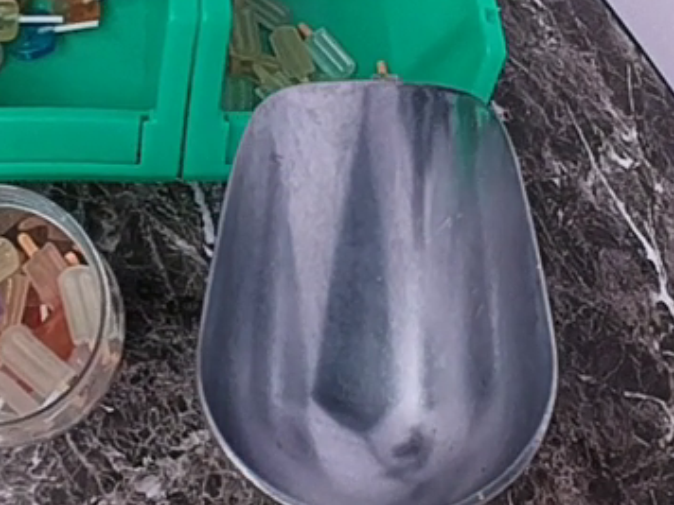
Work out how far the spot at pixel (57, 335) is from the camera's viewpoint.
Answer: 212 mm
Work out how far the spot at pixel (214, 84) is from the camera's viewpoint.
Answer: 217 mm
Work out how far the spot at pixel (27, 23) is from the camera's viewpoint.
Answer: 247 mm
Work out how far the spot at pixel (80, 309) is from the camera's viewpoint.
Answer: 217 mm
